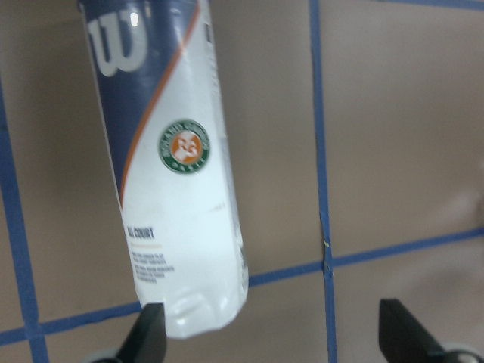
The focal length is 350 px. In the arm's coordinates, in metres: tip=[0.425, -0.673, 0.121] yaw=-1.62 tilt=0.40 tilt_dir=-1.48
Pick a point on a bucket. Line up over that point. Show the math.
Bucket: at (178, 173)
Where the gripper would land: (230, 276)
Error right in the picture ~ -0.029 m
Error up in the picture ~ 0.062 m
Picture right, in the arm's axes = (cos(yaw), sin(yaw)) = (cos(-1.62), sin(-1.62)) = (-0.049, -0.999)
Picture up, in the arm's axes = (-sin(yaw), cos(yaw)) = (0.999, -0.049)
Move = error right * picture right + error up * picture up = -0.029 * (-0.049, -0.999) + 0.062 * (0.999, -0.049) = (0.063, 0.026) m
New position = tip + move = (0.425, -0.673) + (0.063, 0.026) = (0.488, -0.647) m
Length of the move = sqrt(0.063**2 + 0.026**2) = 0.068 m
Lined up before the move (within 0.02 m)? 0.068 >= 0.02, so no
